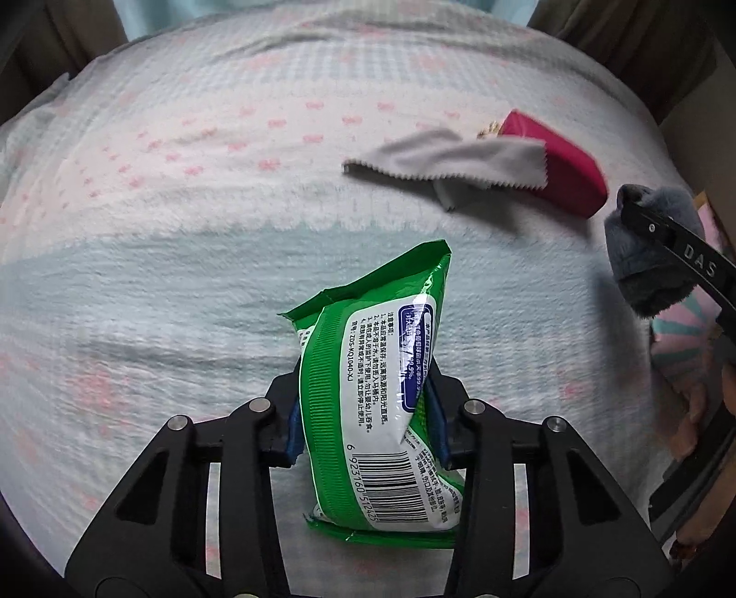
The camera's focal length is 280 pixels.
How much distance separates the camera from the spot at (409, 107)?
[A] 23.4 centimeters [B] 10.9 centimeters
[A]
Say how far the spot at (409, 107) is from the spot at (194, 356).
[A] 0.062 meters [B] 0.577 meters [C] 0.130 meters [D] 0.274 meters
[D]
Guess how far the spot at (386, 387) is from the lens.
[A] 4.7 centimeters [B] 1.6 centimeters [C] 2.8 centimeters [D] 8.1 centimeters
[D]
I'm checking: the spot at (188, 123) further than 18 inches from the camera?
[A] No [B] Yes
[A]
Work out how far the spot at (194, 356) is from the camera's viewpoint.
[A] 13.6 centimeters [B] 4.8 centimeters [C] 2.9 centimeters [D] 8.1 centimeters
[A]
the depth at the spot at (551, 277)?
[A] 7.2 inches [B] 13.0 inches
[A]
